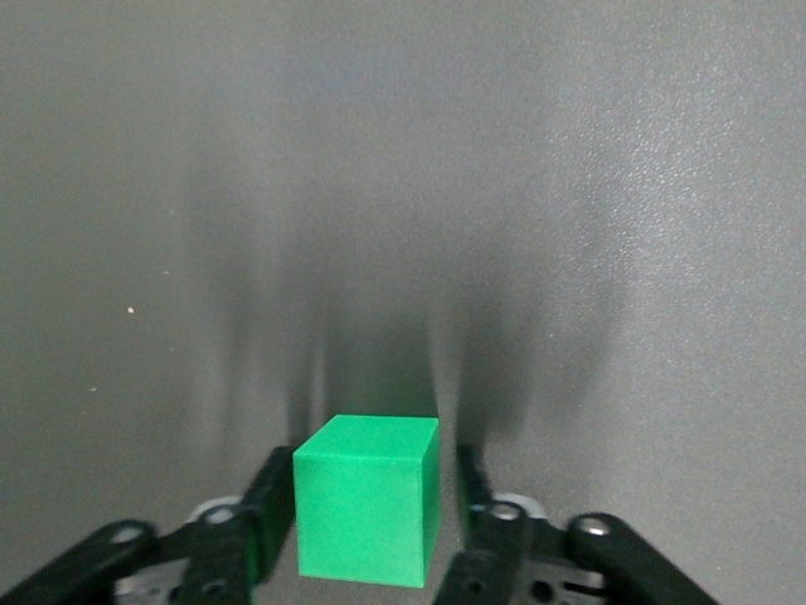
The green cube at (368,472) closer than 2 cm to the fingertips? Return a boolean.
false
